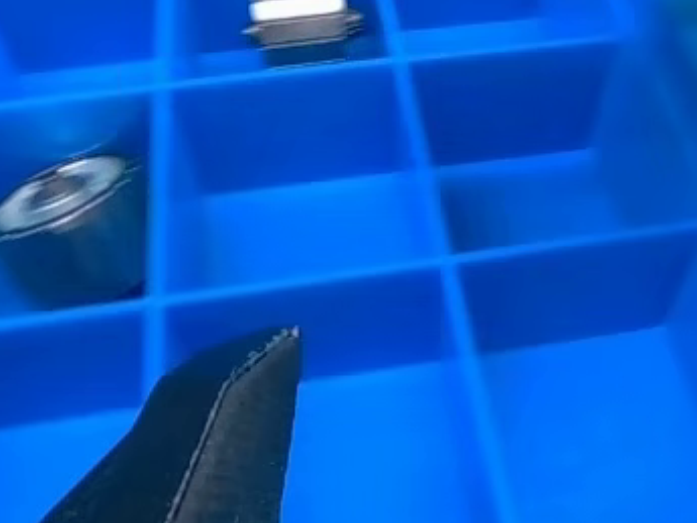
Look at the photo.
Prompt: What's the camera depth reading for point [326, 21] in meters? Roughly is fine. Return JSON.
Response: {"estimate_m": 0.20}

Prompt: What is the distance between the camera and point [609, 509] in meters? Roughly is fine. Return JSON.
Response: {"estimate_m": 0.14}

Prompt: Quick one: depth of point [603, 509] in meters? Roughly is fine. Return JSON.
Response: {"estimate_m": 0.14}

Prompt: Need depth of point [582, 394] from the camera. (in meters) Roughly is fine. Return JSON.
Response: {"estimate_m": 0.16}

